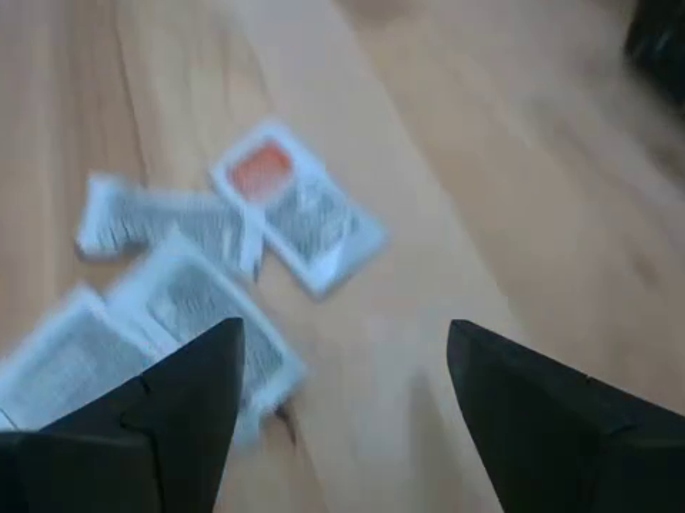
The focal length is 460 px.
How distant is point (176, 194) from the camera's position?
15.7 centimetres

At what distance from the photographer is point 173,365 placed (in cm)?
7.8

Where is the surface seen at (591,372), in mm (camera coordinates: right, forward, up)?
(68, 133, -32)

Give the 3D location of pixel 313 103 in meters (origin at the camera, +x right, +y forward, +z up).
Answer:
(-0.012, 0.181, 0.060)

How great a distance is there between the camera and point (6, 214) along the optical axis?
0.150 meters

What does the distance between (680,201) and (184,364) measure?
16.7cm

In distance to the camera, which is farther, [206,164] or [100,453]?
[206,164]

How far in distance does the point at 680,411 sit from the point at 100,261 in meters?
0.171

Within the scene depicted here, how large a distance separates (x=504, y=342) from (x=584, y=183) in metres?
0.097

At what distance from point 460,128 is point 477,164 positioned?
1.7 centimetres

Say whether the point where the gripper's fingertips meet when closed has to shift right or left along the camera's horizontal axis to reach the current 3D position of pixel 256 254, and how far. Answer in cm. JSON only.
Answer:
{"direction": "left", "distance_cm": 2.9}

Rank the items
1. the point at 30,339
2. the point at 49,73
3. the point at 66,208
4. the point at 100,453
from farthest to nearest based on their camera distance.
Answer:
1. the point at 49,73
2. the point at 66,208
3. the point at 30,339
4. the point at 100,453

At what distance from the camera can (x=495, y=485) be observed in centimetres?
8.9

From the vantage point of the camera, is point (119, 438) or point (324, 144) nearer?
point (119, 438)

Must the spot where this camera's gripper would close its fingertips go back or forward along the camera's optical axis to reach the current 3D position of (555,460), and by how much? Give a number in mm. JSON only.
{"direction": "back", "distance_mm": 38}

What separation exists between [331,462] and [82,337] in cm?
7.9

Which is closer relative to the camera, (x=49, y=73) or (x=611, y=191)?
(x=611, y=191)

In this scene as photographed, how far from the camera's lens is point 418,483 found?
11.7 centimetres

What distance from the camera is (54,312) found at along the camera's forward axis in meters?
0.134

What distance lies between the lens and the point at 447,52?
0.199m

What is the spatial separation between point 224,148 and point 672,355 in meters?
0.154

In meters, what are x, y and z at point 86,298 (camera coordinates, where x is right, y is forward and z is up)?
(-0.078, 0.135, -0.013)

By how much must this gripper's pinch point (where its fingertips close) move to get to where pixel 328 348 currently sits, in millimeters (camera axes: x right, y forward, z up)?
(-5, 23, -8)

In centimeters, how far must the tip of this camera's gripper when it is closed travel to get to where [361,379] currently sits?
2.5

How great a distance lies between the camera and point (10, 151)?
6.46 inches

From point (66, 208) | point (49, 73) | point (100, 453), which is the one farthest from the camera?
point (49, 73)

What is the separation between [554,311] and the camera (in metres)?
0.142
